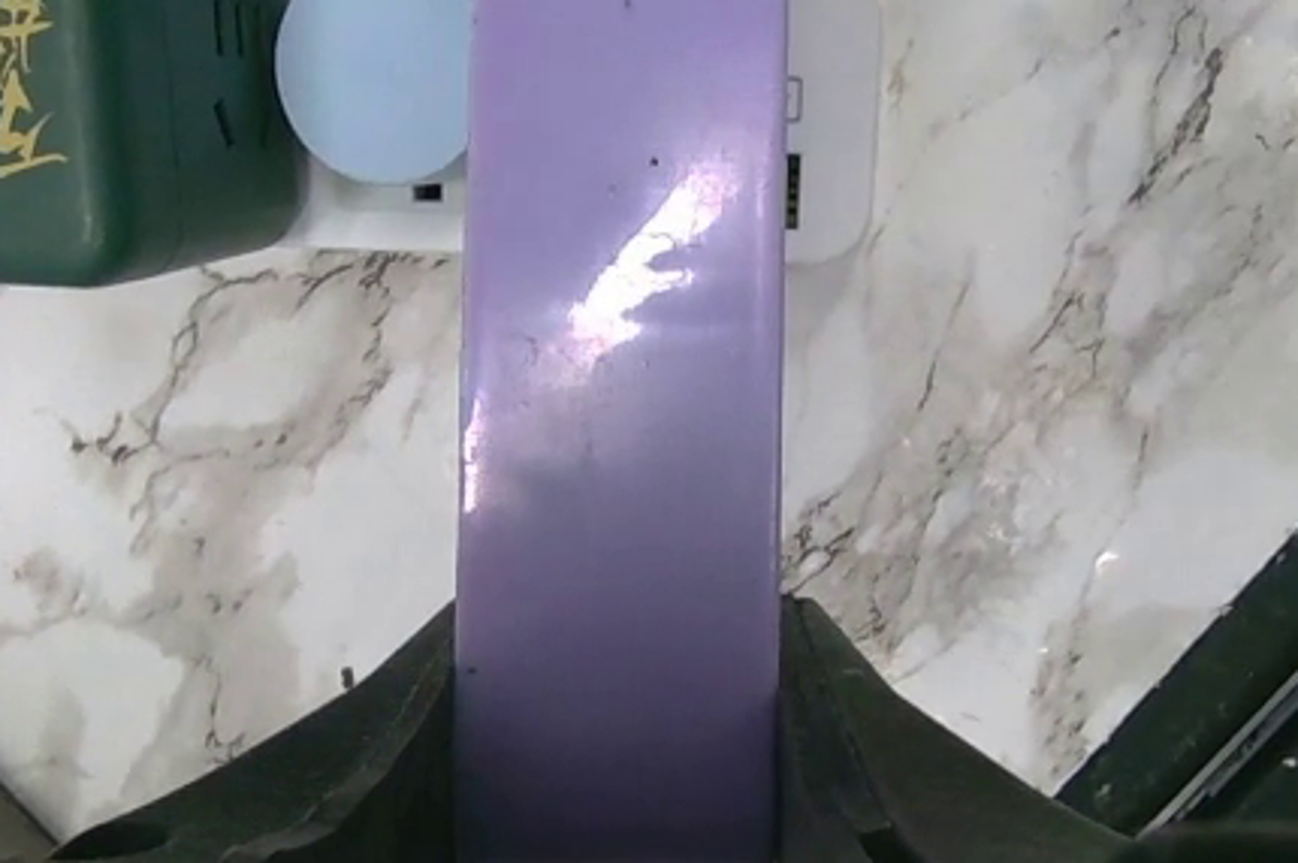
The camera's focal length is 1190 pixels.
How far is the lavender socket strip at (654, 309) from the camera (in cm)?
11.4
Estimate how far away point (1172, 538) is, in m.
0.237
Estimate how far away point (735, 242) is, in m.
0.112
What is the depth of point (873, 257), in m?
0.231
